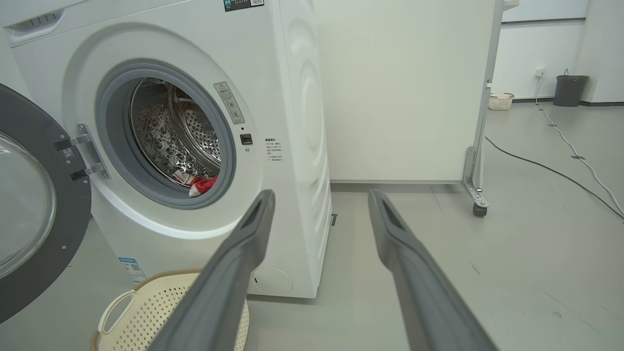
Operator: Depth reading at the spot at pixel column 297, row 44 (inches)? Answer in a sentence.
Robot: In camera coordinates, the spot at pixel column 297, row 44 has a depth of 18.9 inches.
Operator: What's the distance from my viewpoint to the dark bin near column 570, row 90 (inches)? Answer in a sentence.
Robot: The dark bin near column 570, row 90 lies at roughly 88.6 inches from the camera.
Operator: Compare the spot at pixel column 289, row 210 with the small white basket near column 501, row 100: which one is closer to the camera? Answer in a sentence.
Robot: Of the spot at pixel column 289, row 210 and the small white basket near column 501, row 100, the camera is closer to the spot at pixel column 289, row 210.
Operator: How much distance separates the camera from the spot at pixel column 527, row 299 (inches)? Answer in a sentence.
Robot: The spot at pixel column 527, row 299 is at a depth of 23.7 inches.
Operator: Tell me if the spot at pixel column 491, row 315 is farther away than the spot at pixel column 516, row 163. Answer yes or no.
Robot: no
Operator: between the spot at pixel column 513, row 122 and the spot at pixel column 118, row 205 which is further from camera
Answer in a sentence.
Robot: For the spot at pixel column 513, row 122 versus the spot at pixel column 118, row 205, the deeper object is the spot at pixel column 513, row 122.
